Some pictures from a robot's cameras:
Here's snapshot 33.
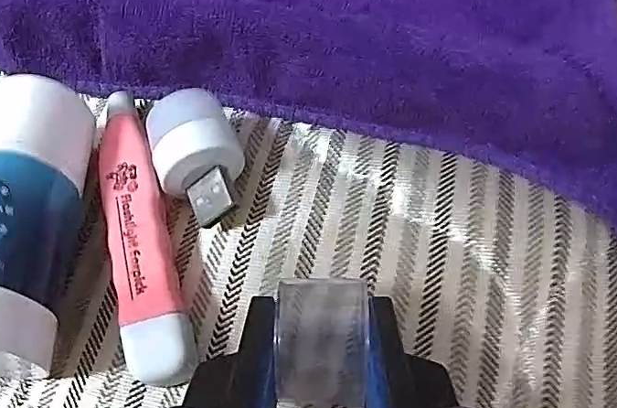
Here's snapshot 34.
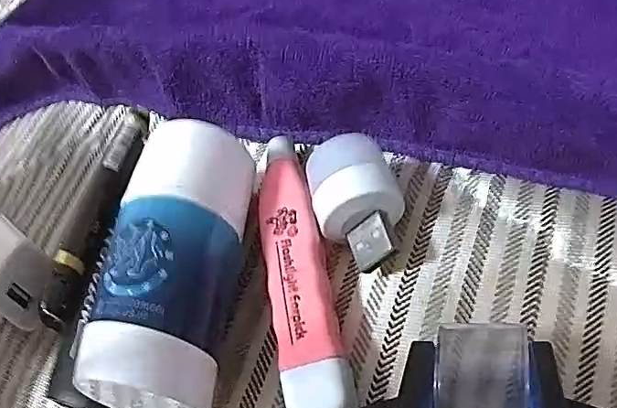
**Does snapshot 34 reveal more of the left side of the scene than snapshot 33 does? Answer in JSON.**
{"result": "yes"}

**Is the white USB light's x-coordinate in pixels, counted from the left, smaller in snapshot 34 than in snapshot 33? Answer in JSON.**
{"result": "no"}

